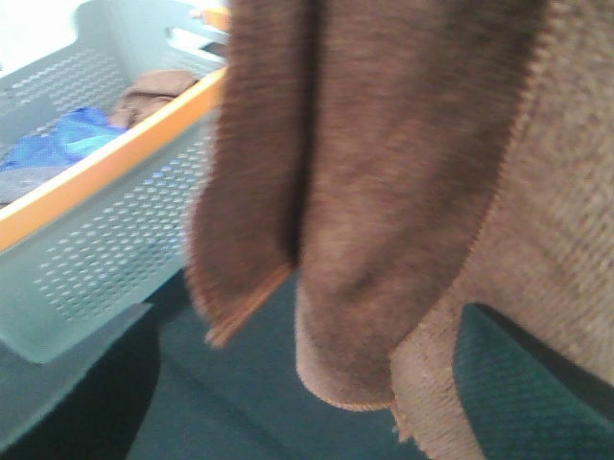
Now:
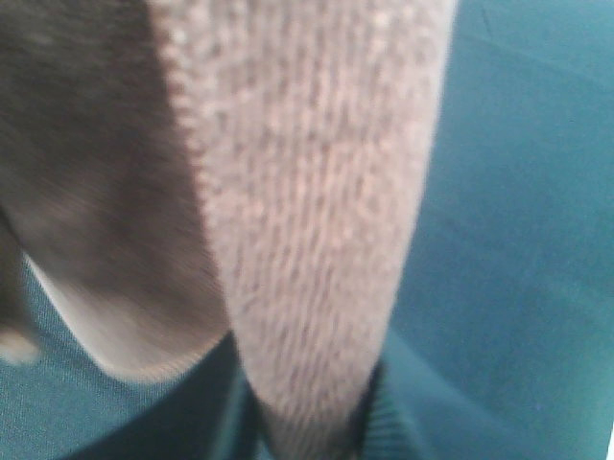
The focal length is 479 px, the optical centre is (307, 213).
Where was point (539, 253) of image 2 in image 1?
out of view
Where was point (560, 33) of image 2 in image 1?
out of view
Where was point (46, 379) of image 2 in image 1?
[203, 429]
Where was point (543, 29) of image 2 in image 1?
out of view
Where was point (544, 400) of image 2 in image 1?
out of view
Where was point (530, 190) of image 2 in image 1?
out of view
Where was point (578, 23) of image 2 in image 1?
out of view
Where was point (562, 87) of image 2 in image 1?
out of view
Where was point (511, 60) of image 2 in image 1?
out of view
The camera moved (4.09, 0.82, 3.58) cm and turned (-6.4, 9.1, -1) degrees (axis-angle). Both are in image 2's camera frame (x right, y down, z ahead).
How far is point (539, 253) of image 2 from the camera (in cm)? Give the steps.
Same point in image 1: out of view, so can't triangulate
Depth by eye ≈ 44.8 cm
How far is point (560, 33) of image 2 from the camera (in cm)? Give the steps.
Same point in image 1: out of view, so can't triangulate
Depth by eye ≈ 62.5 cm
